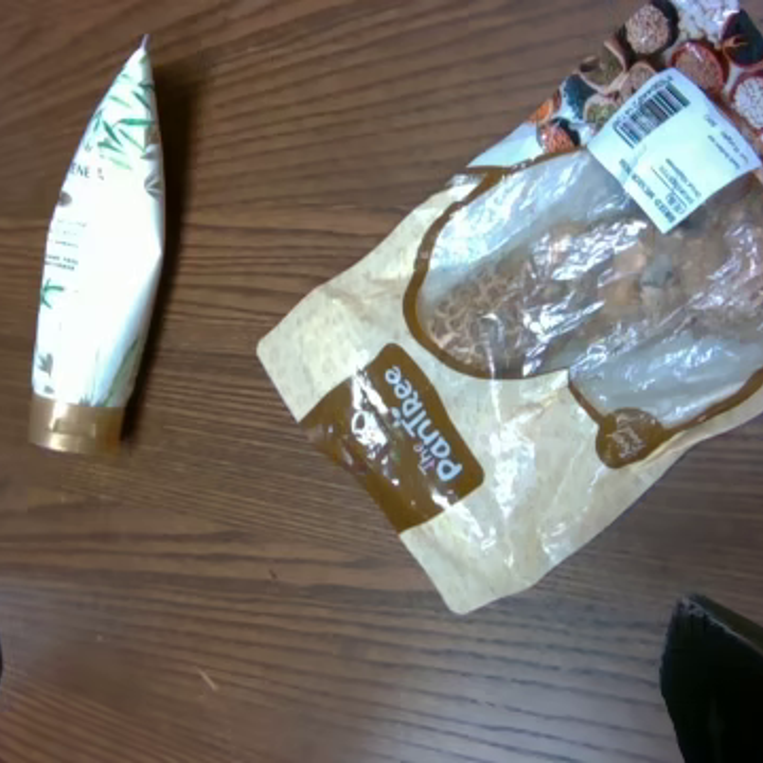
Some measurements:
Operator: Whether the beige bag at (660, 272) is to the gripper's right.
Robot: Yep
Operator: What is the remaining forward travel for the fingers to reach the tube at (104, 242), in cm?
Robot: 27.2 centimeters in the pointing direction.
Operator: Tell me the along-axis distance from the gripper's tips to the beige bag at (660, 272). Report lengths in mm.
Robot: Something like 164 millimeters.
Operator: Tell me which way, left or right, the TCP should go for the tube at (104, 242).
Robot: It's left for the tube at (104, 242).
